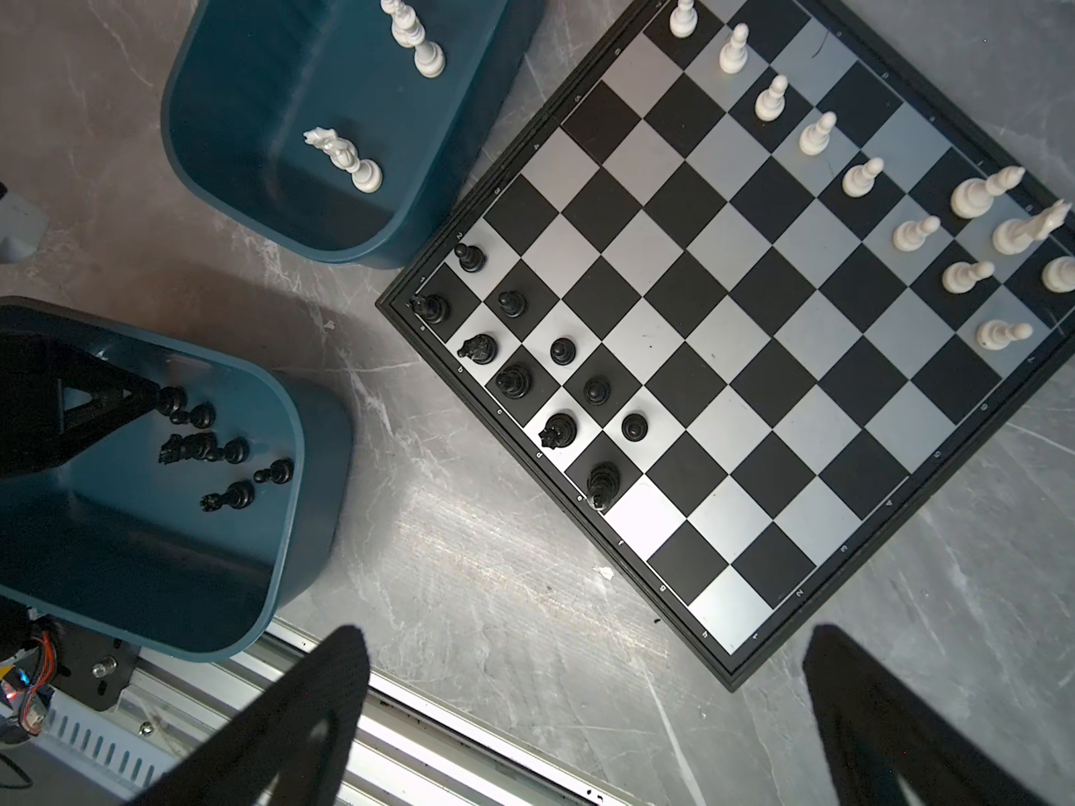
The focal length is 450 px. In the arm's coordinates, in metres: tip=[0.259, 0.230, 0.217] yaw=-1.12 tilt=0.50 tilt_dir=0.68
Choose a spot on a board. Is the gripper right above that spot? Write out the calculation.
Board: at (723, 363)
Where the gripper would land: (617, 485)
Offset right in the image ≈ 0.064 m
Offset up in the image ≈ 0.068 m
Image right, in the arm's axes = (cos(yaw), sin(yaw)) = (cos(-1.12), sin(-1.12)) = (0.436, -0.900)
Image up, in the arm's axes = (-sin(yaw), cos(yaw)) = (0.900, 0.436)
Move = offset right × image right + offset up × image up = 0.064 × (0.436, -0.900) + 0.068 × (0.900, 0.436) = (0.089, -0.028) m
Goal = tip + move = (0.259, 0.230) + (0.089, -0.028) = (0.348, 0.202) m
Length of the move = √(0.089² + (-0.028)²) = 0.093 m
Lined up (within 0.02 m)? 0.093 ≥ 0.02, so no
